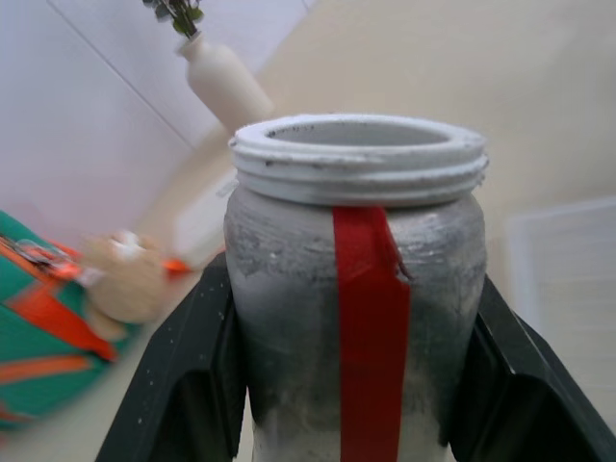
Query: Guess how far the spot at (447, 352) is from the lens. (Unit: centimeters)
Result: 6.1 centimeters
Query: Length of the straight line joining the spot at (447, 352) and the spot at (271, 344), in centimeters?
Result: 2.8 centimeters
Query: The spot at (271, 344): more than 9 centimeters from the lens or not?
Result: nope
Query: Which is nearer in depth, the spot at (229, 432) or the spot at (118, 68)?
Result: the spot at (229, 432)
